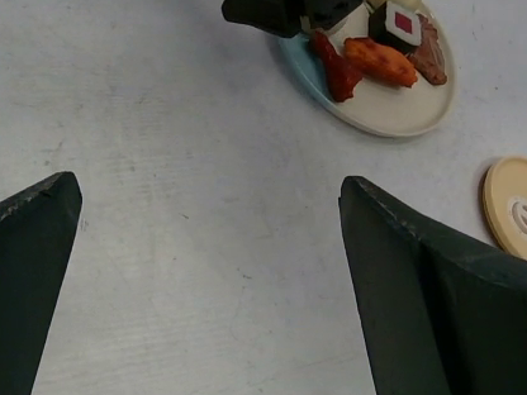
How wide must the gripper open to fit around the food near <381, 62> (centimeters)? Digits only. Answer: 3.1
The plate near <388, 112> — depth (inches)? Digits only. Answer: 17.8
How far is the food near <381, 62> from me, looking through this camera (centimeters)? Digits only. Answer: 43.6
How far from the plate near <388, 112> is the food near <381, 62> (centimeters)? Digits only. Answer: 4.7
